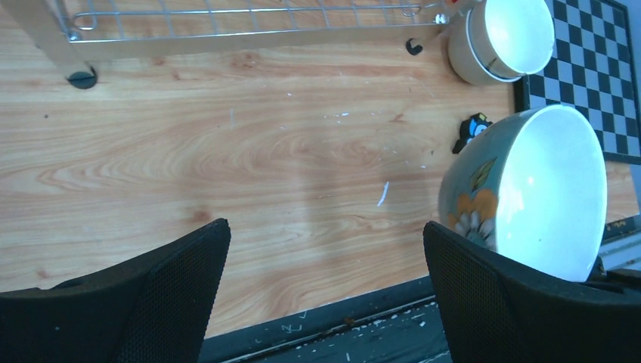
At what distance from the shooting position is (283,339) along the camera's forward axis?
35.3 cm

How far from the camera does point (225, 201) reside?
1.074ft

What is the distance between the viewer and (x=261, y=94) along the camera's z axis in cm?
35.3

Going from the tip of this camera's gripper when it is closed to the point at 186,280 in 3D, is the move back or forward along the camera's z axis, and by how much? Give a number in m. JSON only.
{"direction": "back", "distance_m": 0.046}

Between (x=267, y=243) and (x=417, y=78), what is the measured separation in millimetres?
291

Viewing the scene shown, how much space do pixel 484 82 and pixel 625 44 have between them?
0.42 meters

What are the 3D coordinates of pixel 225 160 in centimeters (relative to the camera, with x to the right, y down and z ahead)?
(-10.2, -2.4, 33.2)

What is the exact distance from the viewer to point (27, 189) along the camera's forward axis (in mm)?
268

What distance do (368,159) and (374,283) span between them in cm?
14.6

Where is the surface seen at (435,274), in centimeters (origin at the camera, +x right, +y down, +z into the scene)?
(4.4, 3.6, 13.0)

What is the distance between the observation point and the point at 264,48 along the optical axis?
1.180 ft

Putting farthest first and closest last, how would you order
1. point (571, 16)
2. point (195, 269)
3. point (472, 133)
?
point (571, 16)
point (472, 133)
point (195, 269)

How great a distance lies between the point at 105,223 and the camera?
11.28 inches

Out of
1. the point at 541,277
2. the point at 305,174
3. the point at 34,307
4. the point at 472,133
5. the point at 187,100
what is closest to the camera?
the point at 34,307

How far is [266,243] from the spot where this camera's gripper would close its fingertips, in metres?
0.20

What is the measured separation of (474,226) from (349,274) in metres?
0.18

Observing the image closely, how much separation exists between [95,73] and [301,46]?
0.684 feet

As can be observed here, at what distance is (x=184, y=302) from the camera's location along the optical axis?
10.3 centimetres

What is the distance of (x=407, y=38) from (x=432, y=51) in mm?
58

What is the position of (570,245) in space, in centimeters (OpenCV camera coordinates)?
(20.8, 5.2, 27.5)

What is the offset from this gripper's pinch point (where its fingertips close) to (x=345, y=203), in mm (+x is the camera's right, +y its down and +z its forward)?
(22, 2, 227)

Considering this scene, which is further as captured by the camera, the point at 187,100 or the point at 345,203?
the point at 345,203

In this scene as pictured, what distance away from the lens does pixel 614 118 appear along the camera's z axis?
56.7 cm

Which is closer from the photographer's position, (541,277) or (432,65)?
(541,277)

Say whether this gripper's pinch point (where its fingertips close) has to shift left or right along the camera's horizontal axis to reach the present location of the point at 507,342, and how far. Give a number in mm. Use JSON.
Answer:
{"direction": "right", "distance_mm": 45}

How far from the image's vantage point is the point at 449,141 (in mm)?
446

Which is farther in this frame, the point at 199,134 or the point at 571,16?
the point at 571,16
